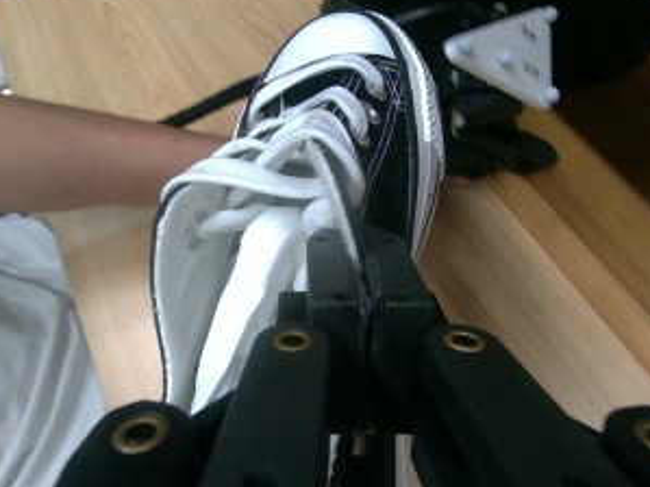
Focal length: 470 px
<question>Camera distance of point [503, 303]? Answer in a sentence.</question>
<answer>That's 321 millimetres.</answer>
<question>How far from the camera would you say point [642, 229] is? Answer in a sentence.</question>
<answer>The camera is 331 millimetres from point [642, 229].</answer>
<question>In this picture, how far from the camera is point [368, 353]? Tell me briefly.</question>
<answer>Close to 83 millimetres.</answer>
<question>How far is point [25, 416] from where the picture was taken? Tell me briefly.</question>
<answer>Approximately 334 millimetres.</answer>
<question>Which is the closer of the two, point [122, 22] or point [338, 279]? Tell me briefly.</question>
<answer>Point [338, 279], it seems.</answer>
